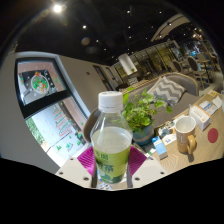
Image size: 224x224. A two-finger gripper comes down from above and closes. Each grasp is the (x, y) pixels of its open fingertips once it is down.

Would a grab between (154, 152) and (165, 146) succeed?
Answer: Yes

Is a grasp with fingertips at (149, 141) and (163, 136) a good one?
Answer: No

